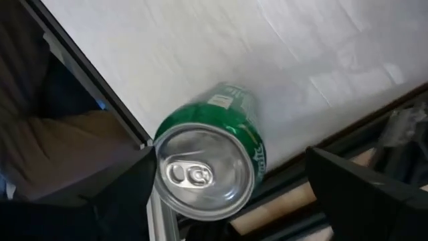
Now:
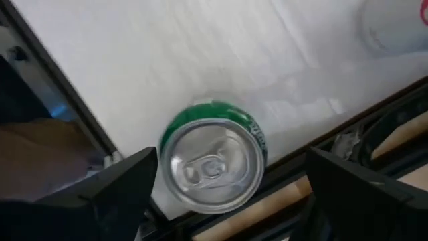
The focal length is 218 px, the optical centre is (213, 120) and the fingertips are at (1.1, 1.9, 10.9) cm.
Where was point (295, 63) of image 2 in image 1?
[342, 28]
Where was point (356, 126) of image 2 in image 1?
[419, 99]
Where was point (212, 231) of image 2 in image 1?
[248, 217]
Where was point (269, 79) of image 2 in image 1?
[311, 51]
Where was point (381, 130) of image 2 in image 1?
out of view
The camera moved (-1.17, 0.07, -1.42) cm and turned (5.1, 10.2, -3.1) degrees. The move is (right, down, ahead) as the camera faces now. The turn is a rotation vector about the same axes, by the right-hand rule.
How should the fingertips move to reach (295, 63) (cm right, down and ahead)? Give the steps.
Same point in image 1: (342, 28)
Lens distortion: small
Without the rotation = (342, 28) rotated by (-5.1, -10.2, 3.1) degrees = (295, 62)
Disparity in y = 62 − 63 = -1 px, too small to triangulate
Estimated depth ≈ 21.8 cm
Right of the camera = (x − centre x) × depth ÷ focal length = (295 − 213) × 21.8 ÷ 218 = 8.2 cm
Down from the camera = (y − centre y) × depth ÷ focal length = (63 − 120) × 21.8 ÷ 218 = -5.7 cm
From the fingertips = (right, down, depth) − fingertips = (8.2, -5.7, 21.8) − (1.1, 1.9, 10.9) = (7.1, -7.6, 10.9) cm
Between the fingers? no
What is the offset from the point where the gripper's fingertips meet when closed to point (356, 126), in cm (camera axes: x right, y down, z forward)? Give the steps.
Same point in image 1: (419, 99)
Lens distortion: small
Without the rotation = (419, 99) rotated by (-5.1, -10.2, 3.1) degrees = (355, 129)
Disparity in y = 129 − 126 = 3 px, too small to triangulate
Estimated depth ≈ 21.5 cm
Right of the camera ≈ 14.3 cm
Down from the camera ≈ 0.7 cm
From the fingertips = (right, down, depth) − fingertips = (14.3, 0.7, 21.5) − (1.1, 1.9, 10.9) = (13.2, -1.2, 10.6) cm
Between the fingers? no
